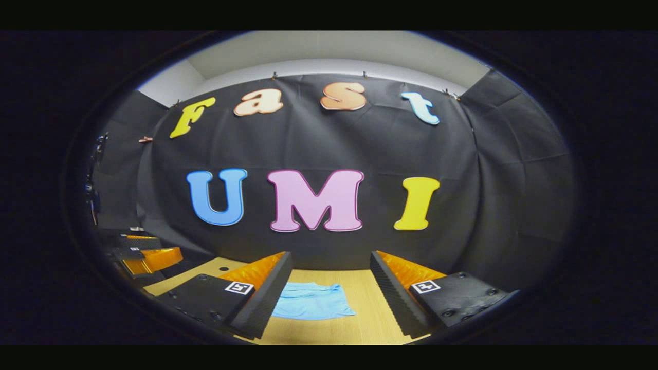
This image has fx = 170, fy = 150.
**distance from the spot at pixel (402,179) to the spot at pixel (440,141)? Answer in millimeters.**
303 mm

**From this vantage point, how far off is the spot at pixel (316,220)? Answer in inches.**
24.8 in

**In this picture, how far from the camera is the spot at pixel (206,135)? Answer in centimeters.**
57.1 cm

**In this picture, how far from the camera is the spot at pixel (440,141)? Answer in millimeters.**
608 mm

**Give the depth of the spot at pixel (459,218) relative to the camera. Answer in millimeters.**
637 mm

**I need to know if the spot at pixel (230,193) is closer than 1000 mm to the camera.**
Yes

